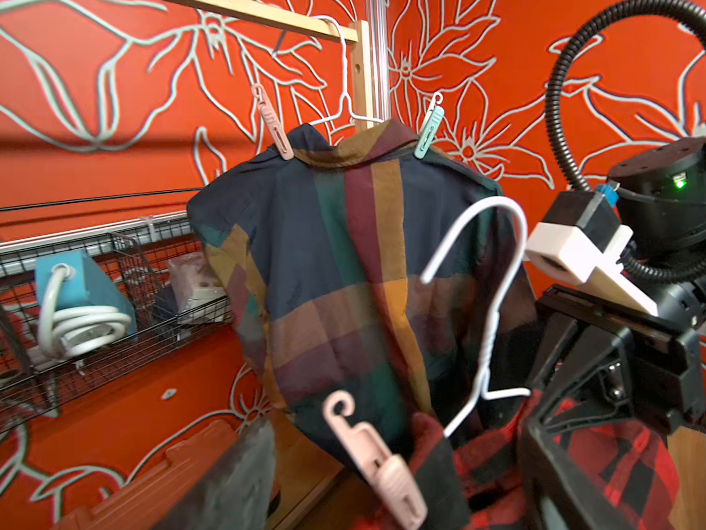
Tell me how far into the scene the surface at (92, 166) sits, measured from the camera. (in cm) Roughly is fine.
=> 45
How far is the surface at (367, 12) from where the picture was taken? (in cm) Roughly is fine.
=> 78
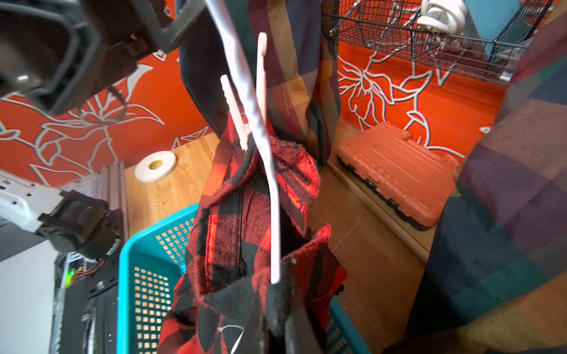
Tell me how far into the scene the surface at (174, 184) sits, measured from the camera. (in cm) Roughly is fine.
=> 58
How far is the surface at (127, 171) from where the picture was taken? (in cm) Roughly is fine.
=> 64
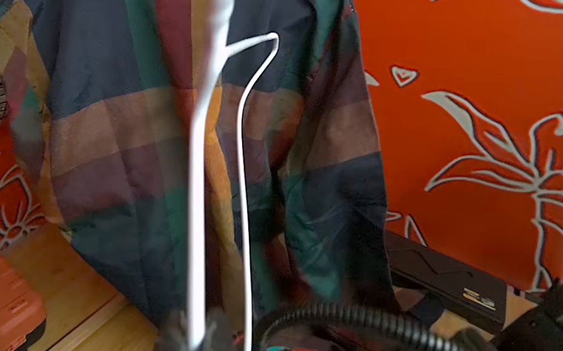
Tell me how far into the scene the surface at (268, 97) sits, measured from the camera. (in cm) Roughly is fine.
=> 44
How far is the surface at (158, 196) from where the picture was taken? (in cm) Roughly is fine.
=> 42
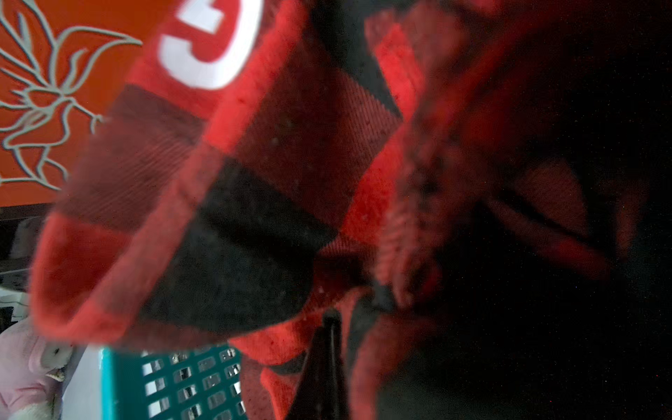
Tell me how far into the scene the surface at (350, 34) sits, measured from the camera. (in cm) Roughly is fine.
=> 6
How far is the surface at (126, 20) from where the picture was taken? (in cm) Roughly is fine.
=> 41
